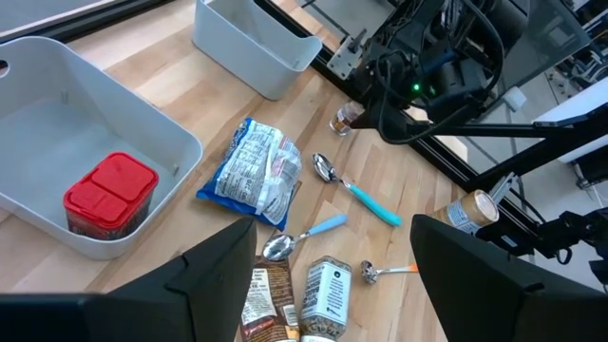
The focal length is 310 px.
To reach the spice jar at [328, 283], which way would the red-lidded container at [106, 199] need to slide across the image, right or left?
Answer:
right
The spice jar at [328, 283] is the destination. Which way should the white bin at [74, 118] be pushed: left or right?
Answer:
right
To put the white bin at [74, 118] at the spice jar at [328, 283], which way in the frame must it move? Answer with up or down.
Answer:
down
